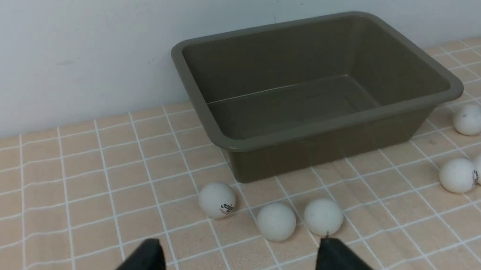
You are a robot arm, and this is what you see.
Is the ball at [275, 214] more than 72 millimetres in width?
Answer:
No.
